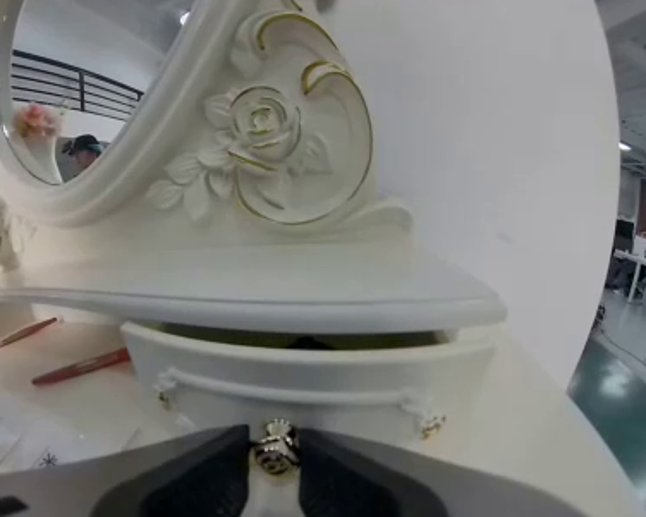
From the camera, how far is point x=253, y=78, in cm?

19.4 cm.

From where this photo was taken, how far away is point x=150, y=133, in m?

0.197 m.

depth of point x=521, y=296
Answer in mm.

241 mm.

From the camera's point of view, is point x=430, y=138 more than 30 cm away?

Nope.

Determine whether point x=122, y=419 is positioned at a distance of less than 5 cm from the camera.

Nope.

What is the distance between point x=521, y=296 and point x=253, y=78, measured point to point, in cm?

32.0 cm.

